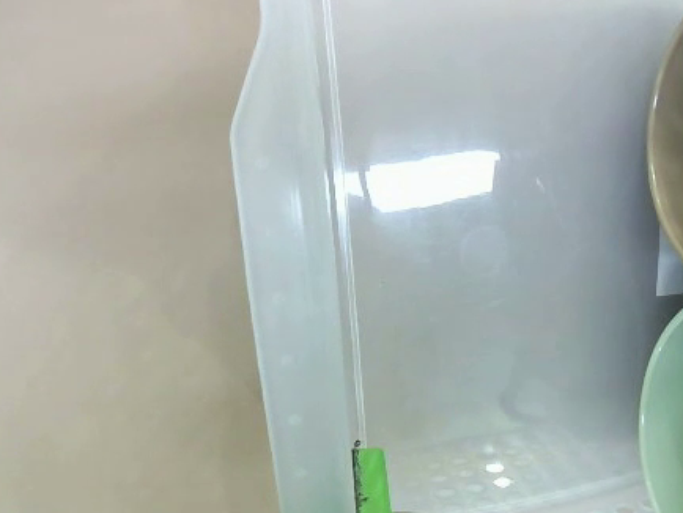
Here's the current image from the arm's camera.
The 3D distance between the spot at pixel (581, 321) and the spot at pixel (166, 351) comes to 0.144 m.
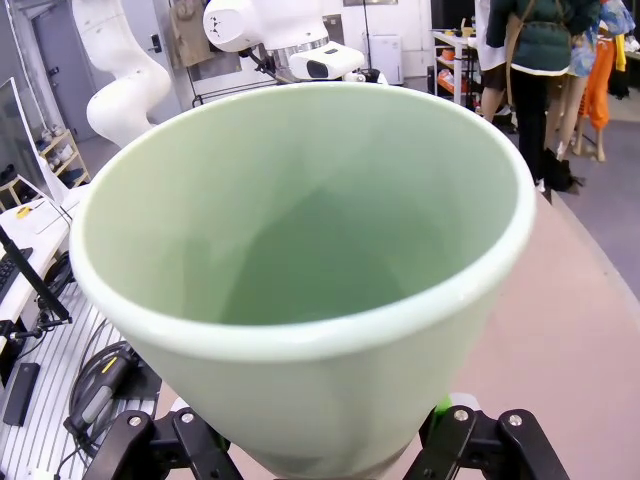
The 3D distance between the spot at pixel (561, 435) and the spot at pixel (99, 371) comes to 0.694 m.
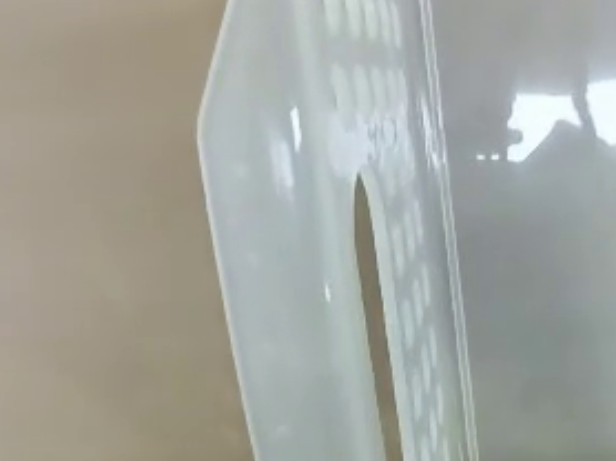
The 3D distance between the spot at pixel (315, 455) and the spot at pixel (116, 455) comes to 0.102 m.
